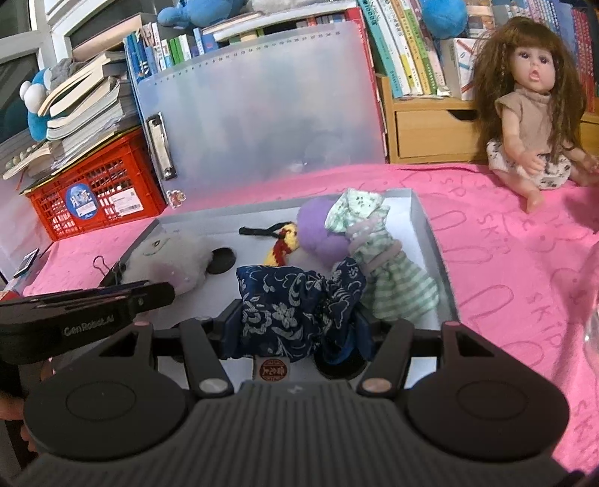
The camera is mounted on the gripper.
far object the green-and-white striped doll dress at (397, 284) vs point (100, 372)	The green-and-white striped doll dress at (397, 284).
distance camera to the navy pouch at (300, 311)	0.128 metres.
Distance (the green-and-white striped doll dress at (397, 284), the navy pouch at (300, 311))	0.069 metres.
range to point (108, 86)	0.297 metres.
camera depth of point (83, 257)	0.368 metres.
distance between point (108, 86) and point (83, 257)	0.278 metres.
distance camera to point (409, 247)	0.226 metres.
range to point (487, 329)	0.151 metres.
